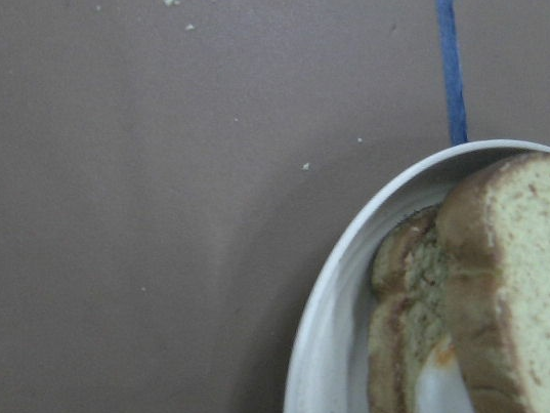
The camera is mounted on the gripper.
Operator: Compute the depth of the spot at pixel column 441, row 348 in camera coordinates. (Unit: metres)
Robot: The camera is 0.148 metres from the spot at pixel column 441, row 348.
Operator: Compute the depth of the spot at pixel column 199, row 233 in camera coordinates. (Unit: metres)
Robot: The camera is 0.163 metres from the spot at pixel column 199, row 233.
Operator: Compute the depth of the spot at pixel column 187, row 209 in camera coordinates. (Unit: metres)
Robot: The camera is 0.163 metres from the spot at pixel column 187, row 209.
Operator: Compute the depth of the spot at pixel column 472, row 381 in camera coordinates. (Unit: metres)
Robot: The camera is 0.139 metres from the spot at pixel column 472, row 381.
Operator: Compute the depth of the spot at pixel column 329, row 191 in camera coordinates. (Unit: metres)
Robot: The camera is 0.184 metres from the spot at pixel column 329, row 191.
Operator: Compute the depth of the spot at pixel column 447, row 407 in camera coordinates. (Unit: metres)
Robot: The camera is 0.142 metres from the spot at pixel column 447, row 407.
